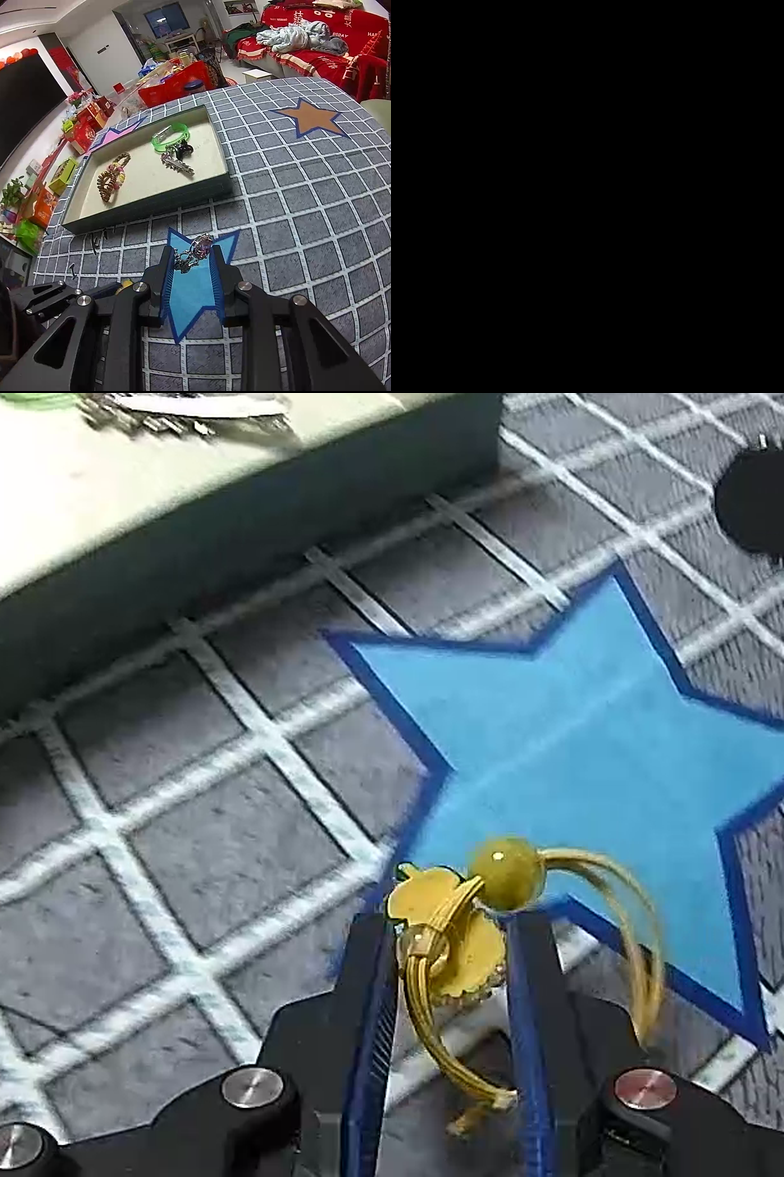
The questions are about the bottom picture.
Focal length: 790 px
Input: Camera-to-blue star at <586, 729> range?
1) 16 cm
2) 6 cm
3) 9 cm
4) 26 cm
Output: 1) 16 cm
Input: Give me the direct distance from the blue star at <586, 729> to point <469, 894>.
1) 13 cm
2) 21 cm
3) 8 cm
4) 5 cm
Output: 4) 5 cm
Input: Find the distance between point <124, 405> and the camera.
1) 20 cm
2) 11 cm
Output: 1) 20 cm
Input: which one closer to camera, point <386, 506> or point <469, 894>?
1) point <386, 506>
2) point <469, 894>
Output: 2) point <469, 894>
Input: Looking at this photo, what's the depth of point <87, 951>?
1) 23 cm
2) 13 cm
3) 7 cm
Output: 2) 13 cm
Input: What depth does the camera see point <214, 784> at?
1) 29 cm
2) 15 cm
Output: 2) 15 cm
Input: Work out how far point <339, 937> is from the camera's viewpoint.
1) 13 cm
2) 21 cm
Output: 1) 13 cm
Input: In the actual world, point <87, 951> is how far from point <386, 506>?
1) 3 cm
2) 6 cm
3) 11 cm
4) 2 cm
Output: 3) 11 cm
